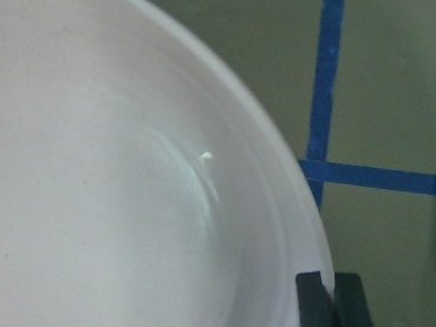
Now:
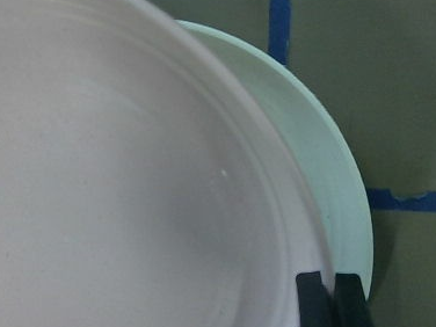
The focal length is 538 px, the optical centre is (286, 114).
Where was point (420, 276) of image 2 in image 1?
out of view
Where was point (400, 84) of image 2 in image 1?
out of view
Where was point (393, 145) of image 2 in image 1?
out of view
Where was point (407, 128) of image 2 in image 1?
out of view
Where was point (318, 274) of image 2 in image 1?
on the gripper
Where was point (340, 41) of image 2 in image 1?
out of view
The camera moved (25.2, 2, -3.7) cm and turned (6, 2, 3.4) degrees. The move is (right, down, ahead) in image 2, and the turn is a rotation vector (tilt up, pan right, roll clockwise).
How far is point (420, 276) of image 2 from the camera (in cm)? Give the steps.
Match in image 1: out of view, so can't triangulate
Depth ≈ 25.3 cm
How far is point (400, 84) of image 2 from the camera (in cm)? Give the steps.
Match in image 1: out of view, so can't triangulate
Depth ≈ 24.7 cm
